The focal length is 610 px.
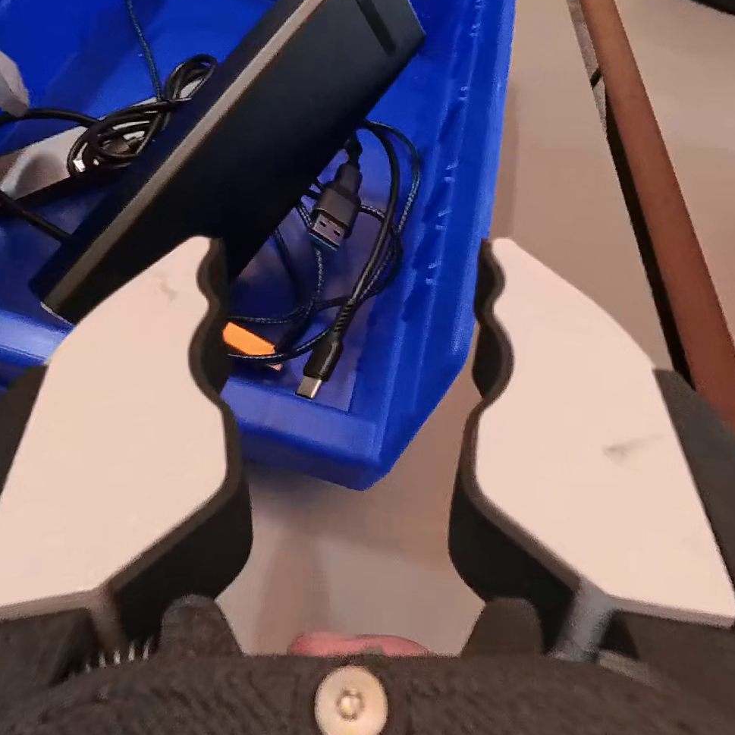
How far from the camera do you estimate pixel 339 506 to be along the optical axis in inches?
9.25

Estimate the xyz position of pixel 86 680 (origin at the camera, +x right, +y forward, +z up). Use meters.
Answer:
(-0.024, 0.055, -0.026)

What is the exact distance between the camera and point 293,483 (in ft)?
0.767

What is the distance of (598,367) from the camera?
0.305ft

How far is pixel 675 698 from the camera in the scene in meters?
0.060

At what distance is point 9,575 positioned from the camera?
0.066m

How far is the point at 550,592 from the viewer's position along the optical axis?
71mm

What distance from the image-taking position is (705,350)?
306mm

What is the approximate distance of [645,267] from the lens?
0.356m

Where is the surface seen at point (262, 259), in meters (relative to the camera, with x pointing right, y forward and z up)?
(-0.047, 0.266, 0.051)

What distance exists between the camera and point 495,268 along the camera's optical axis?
0.116 m
